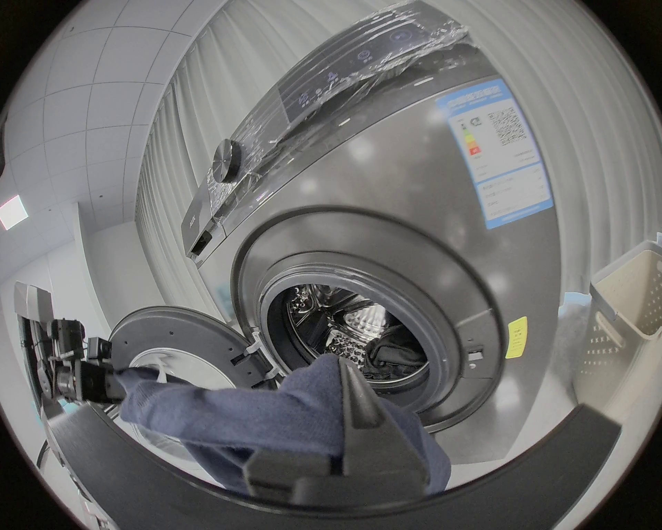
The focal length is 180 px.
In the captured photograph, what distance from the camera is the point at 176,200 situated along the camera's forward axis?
4.164 ft

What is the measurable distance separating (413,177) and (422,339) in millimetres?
163

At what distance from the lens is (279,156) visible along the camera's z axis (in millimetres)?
167

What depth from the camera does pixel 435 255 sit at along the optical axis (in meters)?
0.14

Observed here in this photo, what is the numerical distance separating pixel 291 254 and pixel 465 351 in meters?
0.24

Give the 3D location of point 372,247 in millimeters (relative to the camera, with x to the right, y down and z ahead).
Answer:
(40, -17, 173)

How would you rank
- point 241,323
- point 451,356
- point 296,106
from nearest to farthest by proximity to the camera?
point 296,106 → point 451,356 → point 241,323

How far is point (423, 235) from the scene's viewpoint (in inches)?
5.62

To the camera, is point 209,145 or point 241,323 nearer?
point 241,323

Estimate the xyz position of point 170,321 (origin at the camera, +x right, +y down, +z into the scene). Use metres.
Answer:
(-0.320, 0.113, 0.269)

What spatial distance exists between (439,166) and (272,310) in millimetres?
310

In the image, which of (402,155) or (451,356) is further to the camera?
(451,356)

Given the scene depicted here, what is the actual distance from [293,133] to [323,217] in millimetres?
90

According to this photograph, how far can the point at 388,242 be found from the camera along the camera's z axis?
16.2cm

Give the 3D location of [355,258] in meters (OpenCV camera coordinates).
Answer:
(0.025, -0.006, 0.188)

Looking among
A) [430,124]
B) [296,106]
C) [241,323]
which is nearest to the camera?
[430,124]

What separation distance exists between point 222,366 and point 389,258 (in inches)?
14.93

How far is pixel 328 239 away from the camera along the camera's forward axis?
19.3 cm

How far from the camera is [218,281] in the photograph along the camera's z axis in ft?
1.10

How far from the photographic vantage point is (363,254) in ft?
0.59

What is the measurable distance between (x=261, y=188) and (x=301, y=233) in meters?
0.07

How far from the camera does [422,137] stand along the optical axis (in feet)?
0.36

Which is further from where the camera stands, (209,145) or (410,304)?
(209,145)
